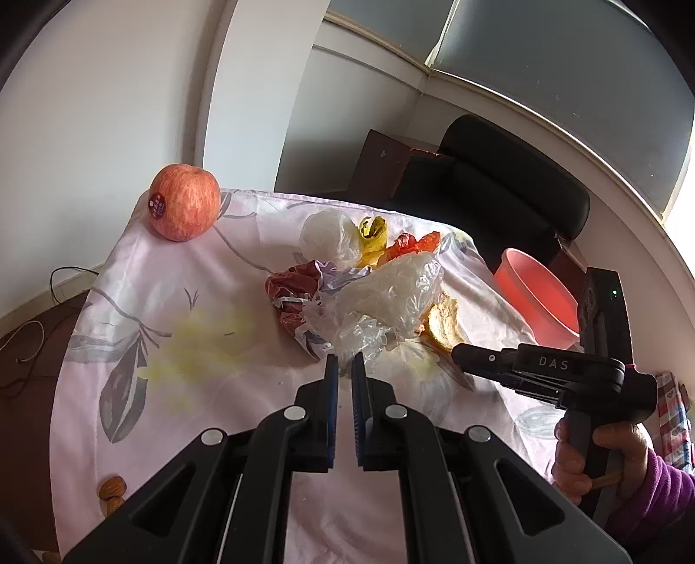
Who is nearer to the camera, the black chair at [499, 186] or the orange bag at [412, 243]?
the orange bag

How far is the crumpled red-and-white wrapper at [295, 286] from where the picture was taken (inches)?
8 inches

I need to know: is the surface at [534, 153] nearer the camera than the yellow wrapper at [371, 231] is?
no

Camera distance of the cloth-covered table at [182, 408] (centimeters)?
14 centimeters

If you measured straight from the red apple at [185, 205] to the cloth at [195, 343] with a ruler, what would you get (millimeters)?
129 millimeters

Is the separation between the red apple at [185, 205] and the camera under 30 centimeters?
yes

